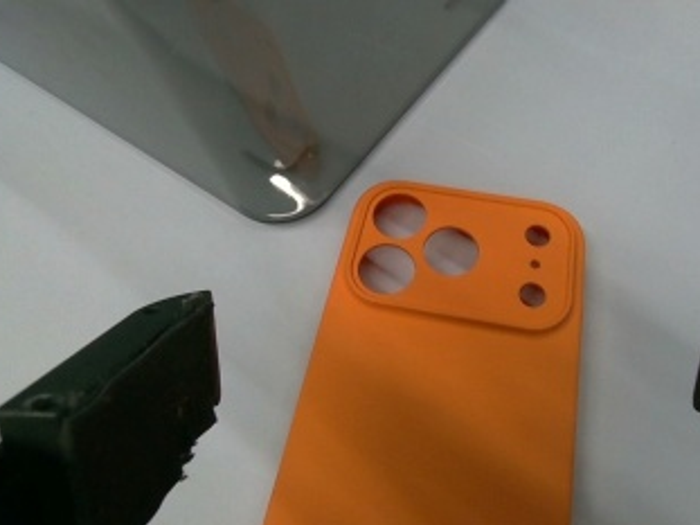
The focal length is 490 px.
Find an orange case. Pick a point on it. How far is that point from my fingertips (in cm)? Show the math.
Where the fingertips would meet: at (445, 298), depth: about 11.2 cm
Orange case: at (428, 456), depth: about 12.6 cm
Forward = object depth - fingertip depth = 12.6 - 11.2 = 1.4 cm
Right of the fingertips: about -0.3 cm
Down from the fingertips: about 4.2 cm
Total distance = sqrt(forward^2 + right^2 + down^2) = sqrt(1.4^2 + (-0.3)^2 + 4.2^2) = 4.4 cm
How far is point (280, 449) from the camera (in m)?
0.138
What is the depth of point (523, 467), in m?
0.125
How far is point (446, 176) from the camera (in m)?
0.176
